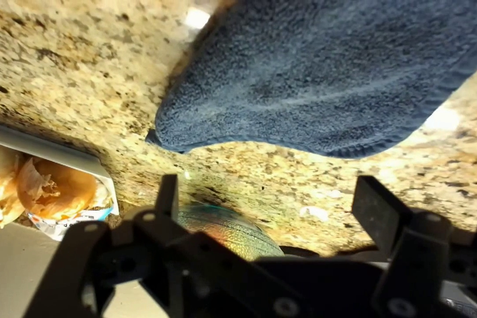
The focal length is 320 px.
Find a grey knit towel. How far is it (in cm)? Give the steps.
Location: (319, 76)
Edges: (179, 79), (466, 79)
Apparent size = 466 - 179 = 287 px
Physical size ~ 16.8 cm
Distance = focal length * physical size / apparent size = 320 * 16.8 / 287 = 18.7 cm
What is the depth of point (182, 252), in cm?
9.0
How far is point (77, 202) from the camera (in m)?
0.42
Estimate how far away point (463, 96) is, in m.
0.18
